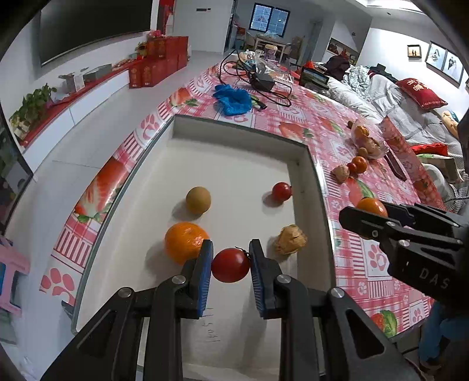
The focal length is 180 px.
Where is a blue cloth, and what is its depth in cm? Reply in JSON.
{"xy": [236, 102], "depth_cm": 34.9}
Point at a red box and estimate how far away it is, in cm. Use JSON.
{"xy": [135, 70], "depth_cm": 143.7}
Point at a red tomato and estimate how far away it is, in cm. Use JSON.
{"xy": [230, 265], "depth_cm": 10.6}
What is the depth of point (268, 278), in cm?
8.1
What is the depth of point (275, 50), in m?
0.846
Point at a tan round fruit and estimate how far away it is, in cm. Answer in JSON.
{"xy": [198, 199], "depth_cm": 16.8}
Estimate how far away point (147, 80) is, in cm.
157.3
